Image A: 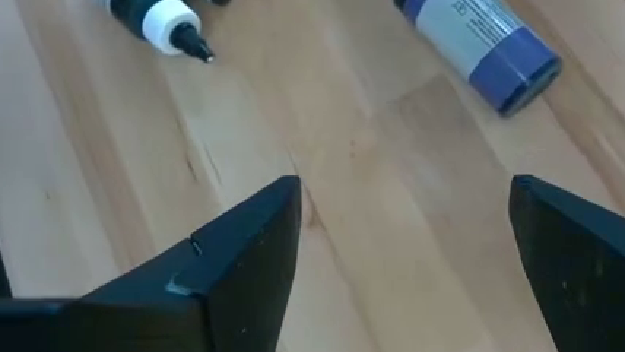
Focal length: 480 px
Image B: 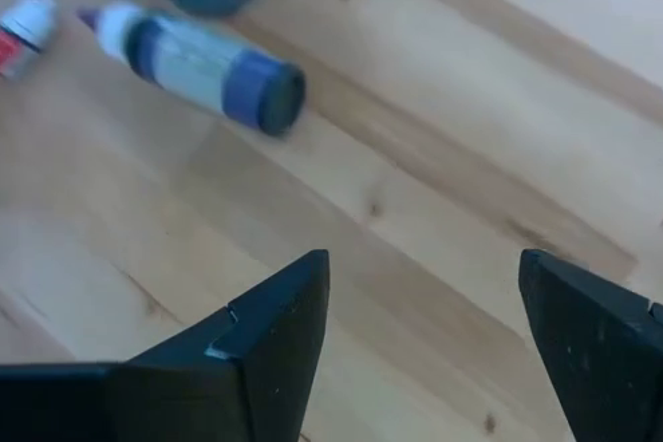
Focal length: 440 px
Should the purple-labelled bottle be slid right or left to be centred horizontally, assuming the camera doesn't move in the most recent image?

Right.

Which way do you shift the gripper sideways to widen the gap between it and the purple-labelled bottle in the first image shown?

Left.

